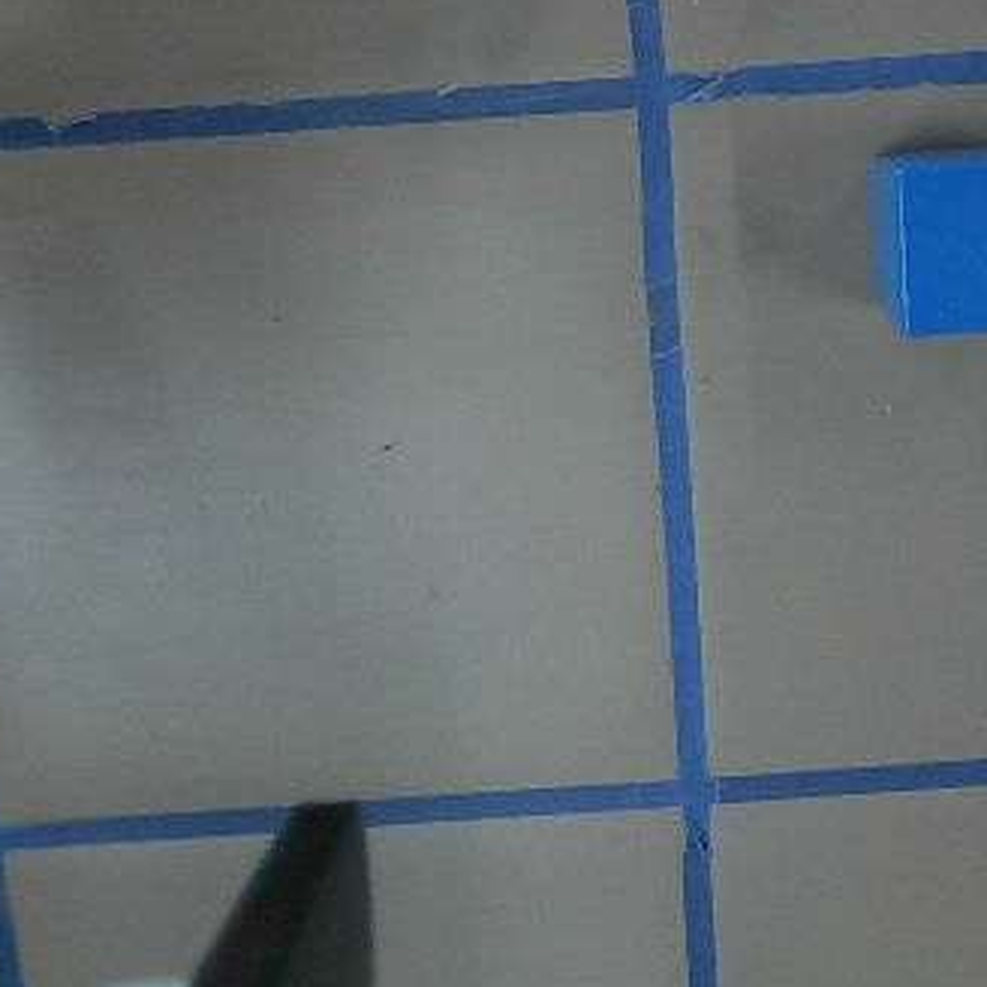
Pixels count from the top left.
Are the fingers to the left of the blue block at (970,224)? yes
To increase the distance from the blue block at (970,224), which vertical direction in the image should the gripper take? down
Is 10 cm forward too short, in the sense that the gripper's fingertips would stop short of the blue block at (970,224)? yes
